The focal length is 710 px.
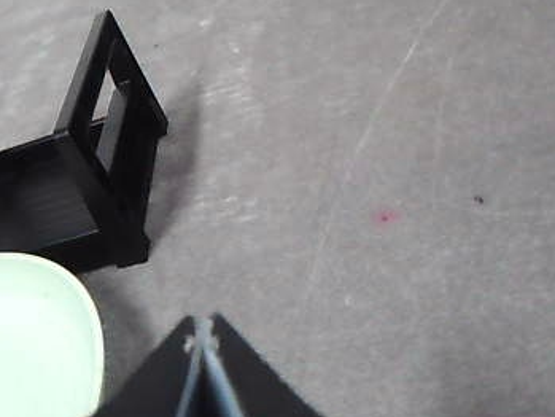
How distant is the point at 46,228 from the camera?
36.9cm

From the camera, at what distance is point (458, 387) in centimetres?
23.7

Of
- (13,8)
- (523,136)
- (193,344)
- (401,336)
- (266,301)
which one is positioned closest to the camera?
(193,344)

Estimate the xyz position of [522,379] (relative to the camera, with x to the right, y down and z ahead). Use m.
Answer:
(0.075, 0.053, 0.233)

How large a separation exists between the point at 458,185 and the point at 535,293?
0.06m

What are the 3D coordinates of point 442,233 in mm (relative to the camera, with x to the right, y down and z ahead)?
(64, 10, 288)

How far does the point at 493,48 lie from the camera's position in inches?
14.45

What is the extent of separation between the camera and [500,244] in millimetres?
275

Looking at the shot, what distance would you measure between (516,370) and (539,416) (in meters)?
0.02

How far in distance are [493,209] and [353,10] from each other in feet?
0.67

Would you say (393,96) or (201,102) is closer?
(393,96)

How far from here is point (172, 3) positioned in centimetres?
55.9

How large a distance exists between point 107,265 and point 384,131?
0.15 metres

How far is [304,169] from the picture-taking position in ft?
1.14

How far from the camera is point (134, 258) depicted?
0.34m

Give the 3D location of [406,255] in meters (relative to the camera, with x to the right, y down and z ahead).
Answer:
(0.050, 0.018, 0.285)

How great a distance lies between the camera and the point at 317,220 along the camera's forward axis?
0.32 m

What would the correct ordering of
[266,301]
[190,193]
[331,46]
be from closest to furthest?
[266,301] → [190,193] → [331,46]

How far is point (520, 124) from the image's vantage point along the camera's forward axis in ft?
1.05

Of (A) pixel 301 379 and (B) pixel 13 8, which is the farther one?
(B) pixel 13 8

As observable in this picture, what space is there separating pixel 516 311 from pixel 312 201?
106mm

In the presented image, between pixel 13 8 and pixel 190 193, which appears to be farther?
pixel 13 8

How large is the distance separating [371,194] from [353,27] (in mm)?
153
